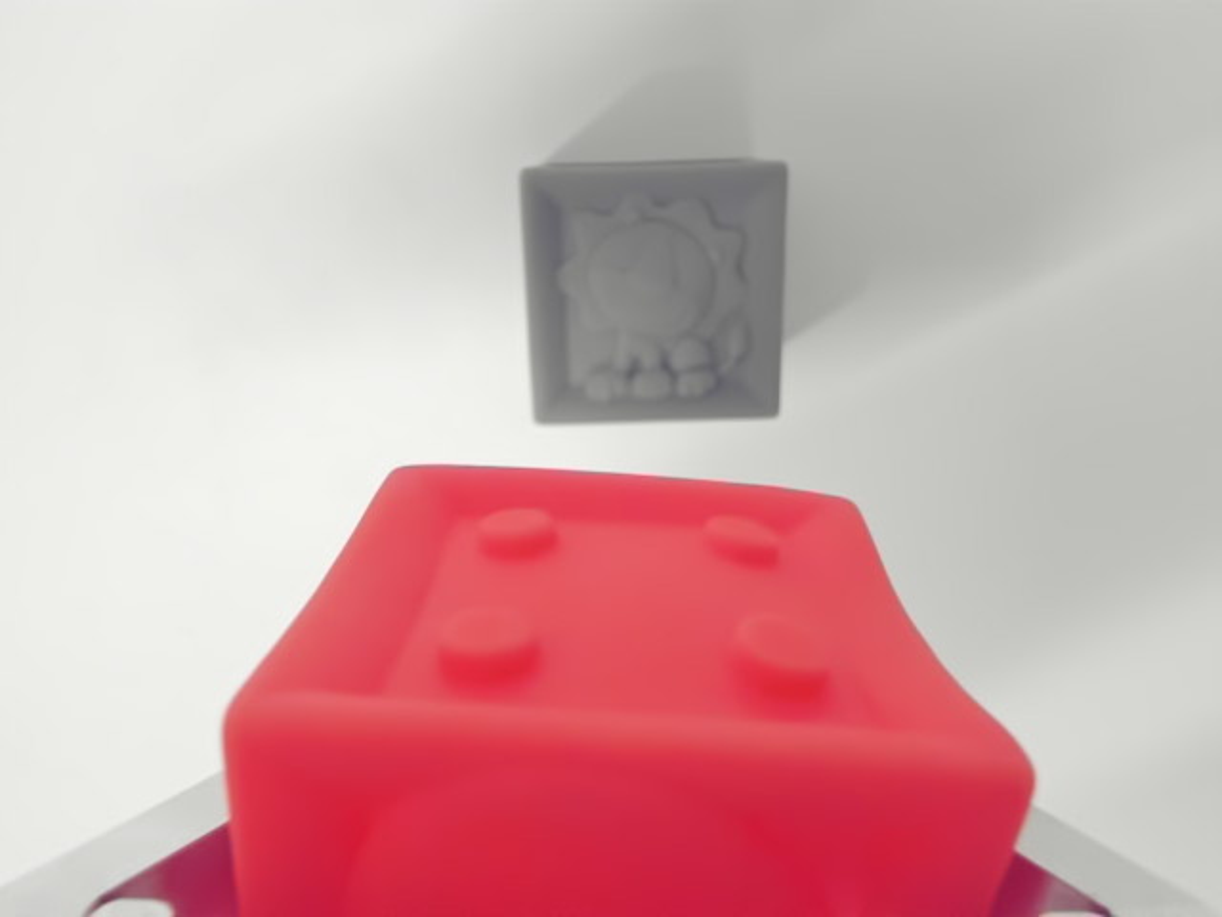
the red cube @ x=562, y=692 depth: 70 mm
width of the grey cube @ x=655, y=258 in scene: 53 mm
